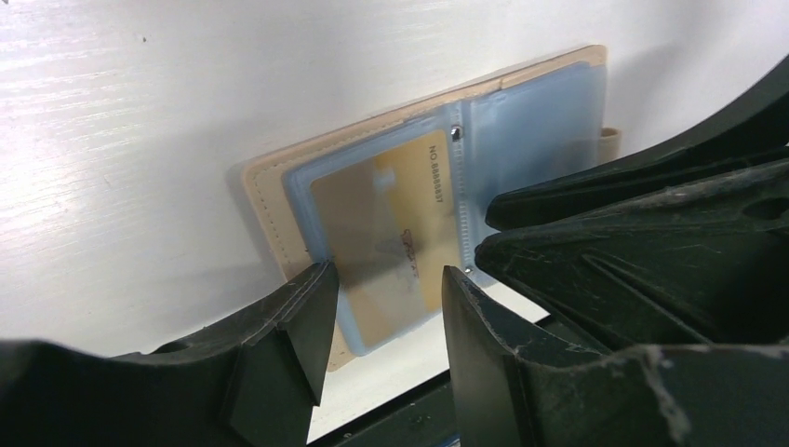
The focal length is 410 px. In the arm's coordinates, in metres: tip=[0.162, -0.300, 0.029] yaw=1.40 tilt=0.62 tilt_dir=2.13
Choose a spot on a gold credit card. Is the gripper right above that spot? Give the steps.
Gold credit card: pixel (391, 214)
Going straight down, the gripper lands at: (373, 257)
Offset right in the image ≈ 0.008 m
Offset up in the image ≈ 0.017 m
Image right, in the arm's axes = (cos(yaw), sin(yaw)) = (cos(1.40), sin(1.40)) = (0.170, 0.985)
Image up, in the arm's axes = (-sin(yaw), cos(yaw)) = (-0.985, 0.170)
Move = offset right × image right + offset up × image up = 0.008 × (0.170, 0.985) + 0.017 × (-0.985, 0.170) = (-0.015, 0.011) m
Goal = tip + move = (0.162, -0.300) + (-0.015, 0.011) = (0.147, -0.289) m
Length of the move = √((-0.015)² + 0.011²) = 0.019 m
Lined up (within 0.02 m)? 0.019 < 0.02, so yes
